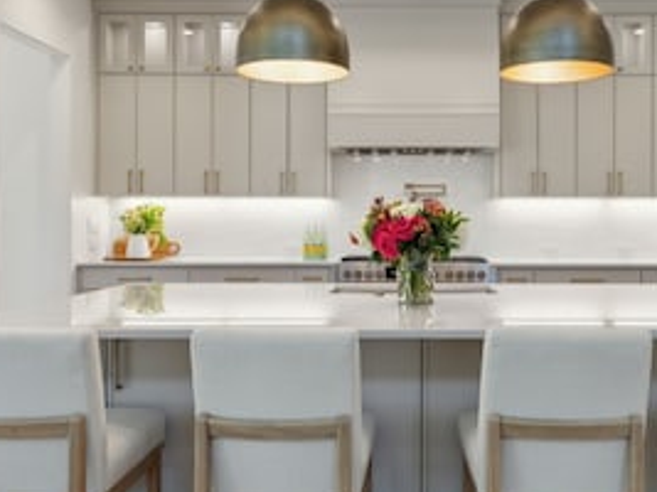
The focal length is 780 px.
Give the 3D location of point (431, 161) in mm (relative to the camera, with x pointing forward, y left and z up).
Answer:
(5806, -791, 643)

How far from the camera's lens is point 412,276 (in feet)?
8.52

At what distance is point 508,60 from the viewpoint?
2635mm

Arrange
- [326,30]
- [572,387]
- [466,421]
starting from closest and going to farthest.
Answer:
[572,387] → [466,421] → [326,30]

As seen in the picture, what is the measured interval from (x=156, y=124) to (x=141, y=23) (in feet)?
2.42

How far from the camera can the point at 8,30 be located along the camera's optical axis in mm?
4622

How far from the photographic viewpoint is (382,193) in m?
5.85

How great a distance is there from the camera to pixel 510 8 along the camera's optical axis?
5440 millimetres

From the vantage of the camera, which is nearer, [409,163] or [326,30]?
[326,30]

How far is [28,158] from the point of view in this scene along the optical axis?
5.46 metres

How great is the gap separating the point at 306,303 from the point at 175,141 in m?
3.44

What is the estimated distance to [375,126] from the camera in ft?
17.8

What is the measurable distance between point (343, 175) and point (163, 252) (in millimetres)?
1431

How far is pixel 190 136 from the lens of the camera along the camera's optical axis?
5764 mm

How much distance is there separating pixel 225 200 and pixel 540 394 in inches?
176

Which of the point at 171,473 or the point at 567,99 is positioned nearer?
the point at 171,473

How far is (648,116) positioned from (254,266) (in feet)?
9.81

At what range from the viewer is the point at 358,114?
5.44 m

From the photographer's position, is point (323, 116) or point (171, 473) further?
point (323, 116)

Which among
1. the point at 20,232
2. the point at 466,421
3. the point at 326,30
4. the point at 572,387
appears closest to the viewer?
the point at 572,387

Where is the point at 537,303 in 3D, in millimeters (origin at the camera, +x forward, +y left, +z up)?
(2570, -706, -192)

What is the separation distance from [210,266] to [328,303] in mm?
2878

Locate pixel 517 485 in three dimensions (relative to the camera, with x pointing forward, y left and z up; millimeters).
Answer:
(1848, -457, -571)
